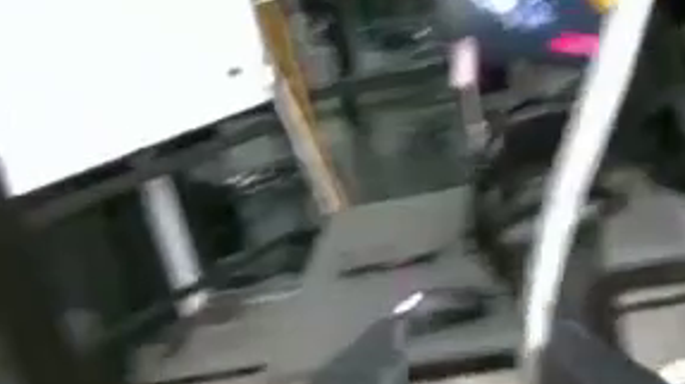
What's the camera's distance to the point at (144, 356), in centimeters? 320.8 cm
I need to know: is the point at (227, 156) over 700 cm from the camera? no
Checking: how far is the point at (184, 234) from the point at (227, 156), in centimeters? 40.1 cm
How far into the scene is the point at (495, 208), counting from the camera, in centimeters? 47.4 cm
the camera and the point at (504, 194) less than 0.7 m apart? yes
